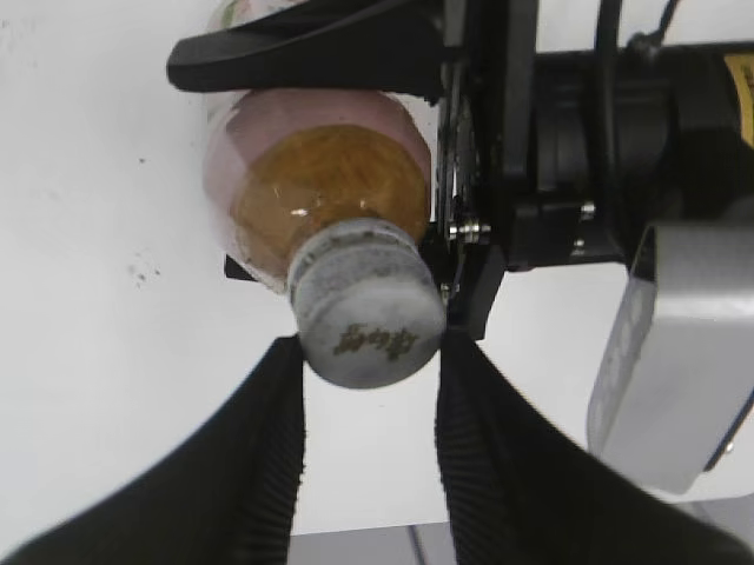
Prompt: Who's closer to the camera, the bottle at (318,173) or the white cap at (362,293)? Return JSON.
Response: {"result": "white cap"}

Prompt: Does the white cap at (362,293) measure less than 0.01m from side to side? Return JSON.
Response: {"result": false}

Prompt: Quick one: is the bottle at (318,173) under 0.03m wide? Return JSON.
Response: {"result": false}

